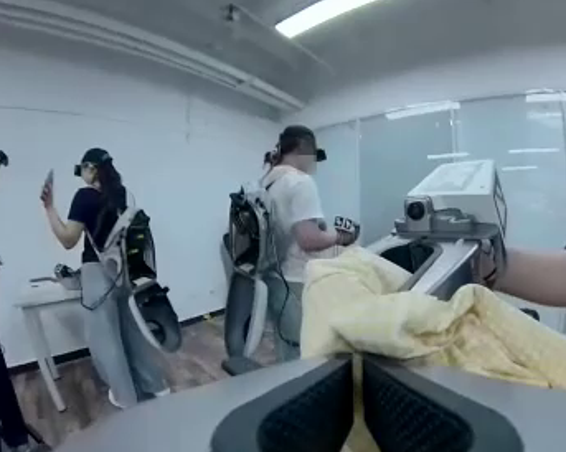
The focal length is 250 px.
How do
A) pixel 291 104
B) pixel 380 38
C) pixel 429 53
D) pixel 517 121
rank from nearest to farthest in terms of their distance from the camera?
pixel 517 121
pixel 429 53
pixel 380 38
pixel 291 104

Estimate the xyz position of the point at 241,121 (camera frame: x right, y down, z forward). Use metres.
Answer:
(-0.567, -1.340, 3.176)

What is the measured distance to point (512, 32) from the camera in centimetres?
141.1

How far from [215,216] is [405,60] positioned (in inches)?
110.70

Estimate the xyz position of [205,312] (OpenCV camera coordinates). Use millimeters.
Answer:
(-935, 998, 2903)

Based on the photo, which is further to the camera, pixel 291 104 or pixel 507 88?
pixel 291 104

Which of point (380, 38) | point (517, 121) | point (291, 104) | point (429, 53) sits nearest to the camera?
point (517, 121)

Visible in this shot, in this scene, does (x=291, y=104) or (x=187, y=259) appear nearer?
(x=187, y=259)

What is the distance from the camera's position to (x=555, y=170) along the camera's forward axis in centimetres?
130.6

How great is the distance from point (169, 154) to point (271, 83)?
1.684 meters

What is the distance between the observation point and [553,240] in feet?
4.402

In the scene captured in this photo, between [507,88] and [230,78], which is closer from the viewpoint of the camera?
[507,88]

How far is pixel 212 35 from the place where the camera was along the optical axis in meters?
2.560

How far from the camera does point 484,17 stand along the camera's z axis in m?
1.576

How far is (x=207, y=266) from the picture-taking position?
292.4cm

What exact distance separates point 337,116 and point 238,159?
52.55 inches

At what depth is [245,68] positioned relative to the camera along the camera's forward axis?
2.927m

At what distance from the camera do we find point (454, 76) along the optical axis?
6.237 feet

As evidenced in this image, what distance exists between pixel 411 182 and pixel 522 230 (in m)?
1.188

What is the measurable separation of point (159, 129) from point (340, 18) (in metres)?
2.396

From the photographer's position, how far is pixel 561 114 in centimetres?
120.6

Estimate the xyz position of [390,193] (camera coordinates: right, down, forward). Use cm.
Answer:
(112.0, -35.4, 245.1)

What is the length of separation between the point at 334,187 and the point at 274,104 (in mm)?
1385
